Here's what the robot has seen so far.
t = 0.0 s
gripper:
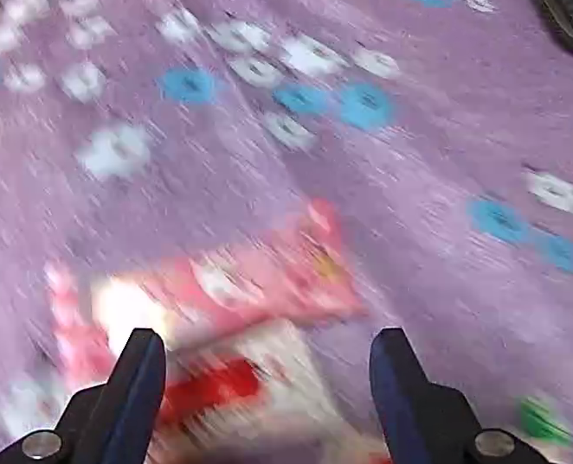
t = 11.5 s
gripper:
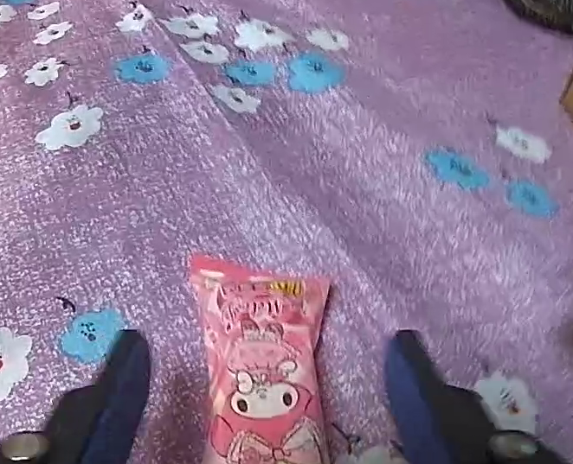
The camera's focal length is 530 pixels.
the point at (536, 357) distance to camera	6.2 inches
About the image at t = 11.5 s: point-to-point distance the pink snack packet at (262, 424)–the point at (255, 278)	1.9 inches
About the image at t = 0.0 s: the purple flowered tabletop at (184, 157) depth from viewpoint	7.6 inches
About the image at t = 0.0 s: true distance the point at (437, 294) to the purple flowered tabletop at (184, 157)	4.1 inches
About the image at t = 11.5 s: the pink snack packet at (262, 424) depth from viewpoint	5.1 inches
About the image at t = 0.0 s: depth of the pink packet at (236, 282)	6.0 inches
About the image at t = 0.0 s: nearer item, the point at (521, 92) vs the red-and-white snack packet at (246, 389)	The red-and-white snack packet at (246, 389)
